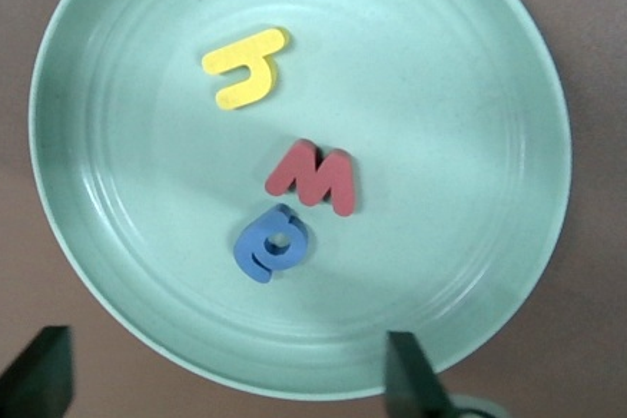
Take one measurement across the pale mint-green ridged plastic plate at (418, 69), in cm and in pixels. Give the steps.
Actual size ≈ 19.6 cm
Edges: (30, 138), (569, 138)
Size in pixels = 569 - 30 = 539 px
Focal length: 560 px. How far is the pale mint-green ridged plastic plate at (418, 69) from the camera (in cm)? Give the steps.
Depth = focal length · actual size / size in pixels = 560 · 19.6 / 539 = 20.4 cm
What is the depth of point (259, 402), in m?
0.274
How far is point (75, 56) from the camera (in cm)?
21.8
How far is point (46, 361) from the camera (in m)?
0.132
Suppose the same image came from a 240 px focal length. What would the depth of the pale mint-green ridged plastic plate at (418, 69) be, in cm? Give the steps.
Depth = focal length · actual size / size in pixels = 240 · 19.6 / 539 = 8.7 cm
